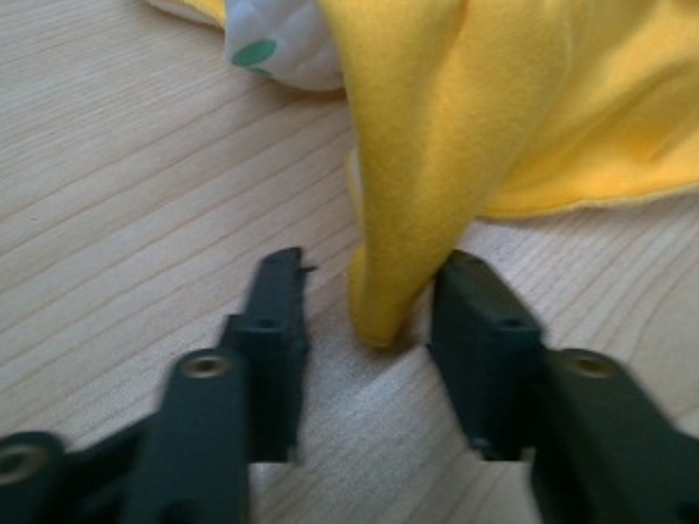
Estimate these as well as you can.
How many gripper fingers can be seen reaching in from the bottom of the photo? Two fingers
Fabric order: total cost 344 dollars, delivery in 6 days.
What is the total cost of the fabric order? The total cost of the fabric order is 344 dollars.
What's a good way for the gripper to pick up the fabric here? Close the jaws gently around the hanging fold and lift slowly so the fabric doesn't slip or snag.
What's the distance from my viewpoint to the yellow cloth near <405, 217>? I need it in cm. It's roughly 8.3 centimeters from the lens.
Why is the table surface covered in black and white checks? It isn't checked; the surface is a pale wood grain with fine lines.
